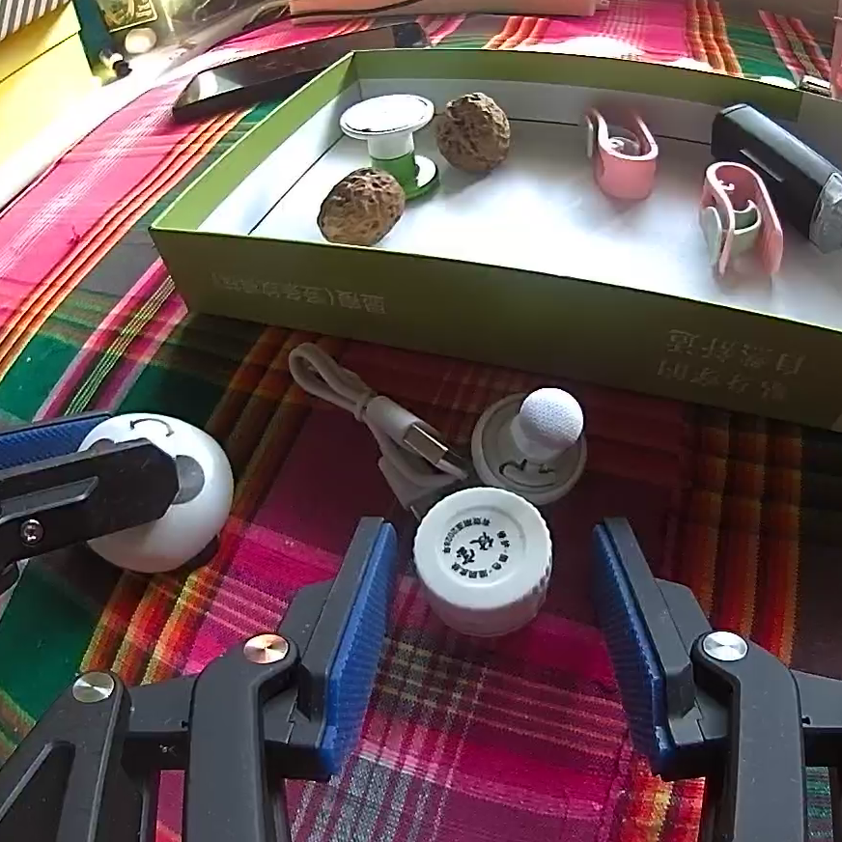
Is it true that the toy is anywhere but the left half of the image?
No
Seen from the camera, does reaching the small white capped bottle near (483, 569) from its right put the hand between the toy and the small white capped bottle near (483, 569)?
No
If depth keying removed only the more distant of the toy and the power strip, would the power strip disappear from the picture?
Yes
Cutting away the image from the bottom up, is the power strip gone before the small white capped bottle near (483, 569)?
No
